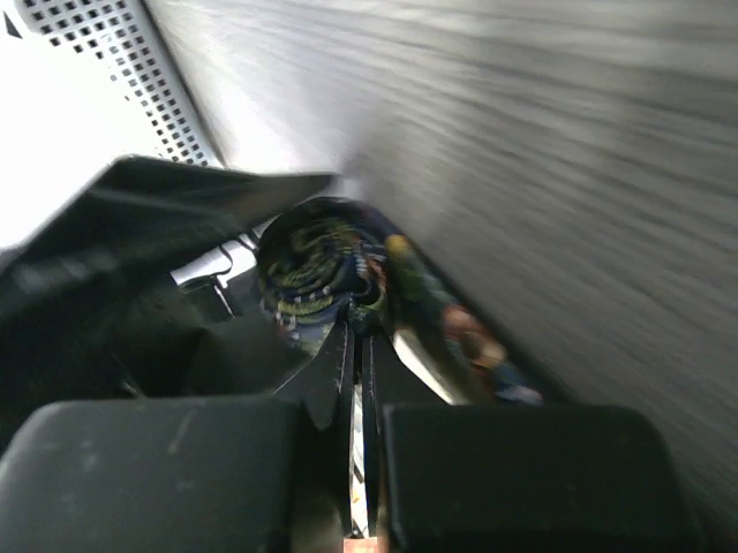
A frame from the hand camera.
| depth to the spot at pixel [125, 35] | 43.0 cm |
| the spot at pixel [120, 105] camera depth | 45.5 cm |
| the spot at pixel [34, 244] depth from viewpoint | 12.0 cm |
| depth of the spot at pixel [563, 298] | 8.1 cm |
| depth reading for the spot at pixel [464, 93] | 7.7 cm |
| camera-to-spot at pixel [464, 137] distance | 8.4 cm |
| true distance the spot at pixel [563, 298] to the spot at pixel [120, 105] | 50.5 cm |
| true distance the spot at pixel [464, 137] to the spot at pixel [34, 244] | 11.5 cm |
